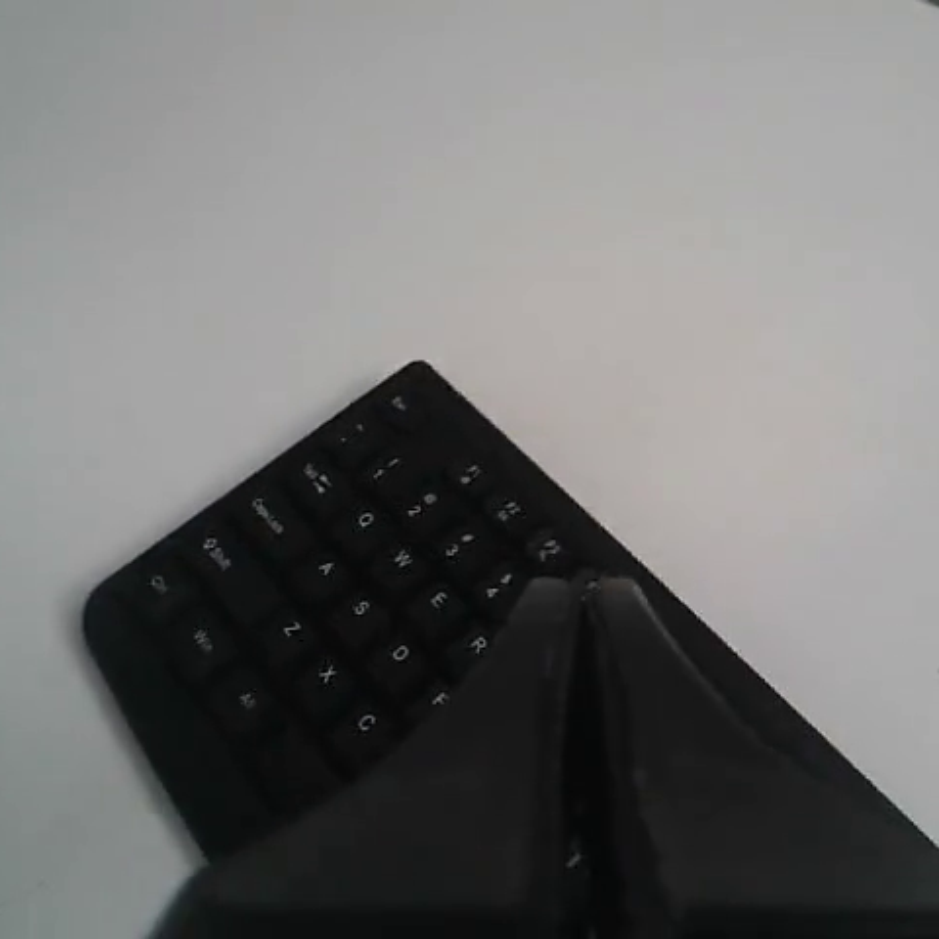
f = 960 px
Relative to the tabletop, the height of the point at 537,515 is 2.1 centimetres.
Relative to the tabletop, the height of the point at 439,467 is 2.0 centimetres.
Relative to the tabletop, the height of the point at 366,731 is 1.9 centimetres.
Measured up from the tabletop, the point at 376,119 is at 0.0 centimetres.
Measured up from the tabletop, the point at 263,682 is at 1.7 centimetres.
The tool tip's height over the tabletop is 17.7 centimetres.
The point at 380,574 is 2.0 centimetres above the tabletop.
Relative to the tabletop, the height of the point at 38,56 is 0.0 centimetres.
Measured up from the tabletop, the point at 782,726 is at 2.2 centimetres.
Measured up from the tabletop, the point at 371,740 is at 1.9 centimetres.
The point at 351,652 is 1.9 centimetres above the tabletop.
